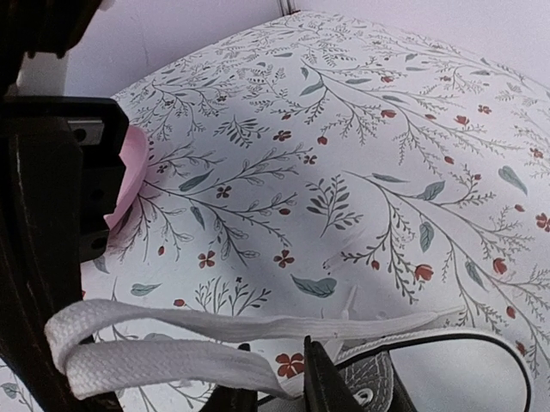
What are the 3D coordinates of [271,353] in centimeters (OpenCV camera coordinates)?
(-0.3, 8.2, 14.8)

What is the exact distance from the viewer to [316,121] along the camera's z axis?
0.273 m

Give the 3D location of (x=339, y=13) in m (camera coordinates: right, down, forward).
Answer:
(0.130, -0.397, 0.510)

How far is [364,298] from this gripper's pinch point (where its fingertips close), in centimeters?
8.0

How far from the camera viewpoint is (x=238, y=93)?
34.8cm

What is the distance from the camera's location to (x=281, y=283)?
0.174 m

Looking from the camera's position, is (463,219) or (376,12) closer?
(463,219)

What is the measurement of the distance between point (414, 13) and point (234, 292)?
0.480 meters

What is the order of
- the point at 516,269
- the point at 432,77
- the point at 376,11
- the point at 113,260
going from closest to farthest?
the point at 516,269
the point at 113,260
the point at 432,77
the point at 376,11

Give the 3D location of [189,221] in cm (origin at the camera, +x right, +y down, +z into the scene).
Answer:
(-6.8, 1.4, 22.4)

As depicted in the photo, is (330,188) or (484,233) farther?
(330,188)

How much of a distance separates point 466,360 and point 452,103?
0.844 feet

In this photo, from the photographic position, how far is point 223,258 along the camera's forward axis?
0.641ft

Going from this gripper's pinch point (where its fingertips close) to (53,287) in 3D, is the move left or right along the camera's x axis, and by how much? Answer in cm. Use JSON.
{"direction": "left", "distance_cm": 4.9}

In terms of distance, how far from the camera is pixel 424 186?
0.645ft

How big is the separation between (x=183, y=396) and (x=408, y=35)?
0.528 meters

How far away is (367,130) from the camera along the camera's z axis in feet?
0.818

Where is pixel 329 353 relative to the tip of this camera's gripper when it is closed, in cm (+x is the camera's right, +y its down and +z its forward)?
(2.3, 1.7, 2.9)

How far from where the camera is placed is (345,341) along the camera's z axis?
129mm

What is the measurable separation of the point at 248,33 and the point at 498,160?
0.517 metres

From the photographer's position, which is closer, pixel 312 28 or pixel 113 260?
pixel 113 260

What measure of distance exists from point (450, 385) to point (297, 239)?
0.130m

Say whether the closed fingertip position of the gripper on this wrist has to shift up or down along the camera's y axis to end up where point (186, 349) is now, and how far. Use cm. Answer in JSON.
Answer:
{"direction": "up", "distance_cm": 1.9}

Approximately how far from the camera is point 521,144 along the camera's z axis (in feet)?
0.652

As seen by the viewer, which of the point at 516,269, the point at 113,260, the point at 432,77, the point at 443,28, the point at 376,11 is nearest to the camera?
the point at 516,269

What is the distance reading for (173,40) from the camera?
54.9 centimetres

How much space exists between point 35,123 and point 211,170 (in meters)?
0.198
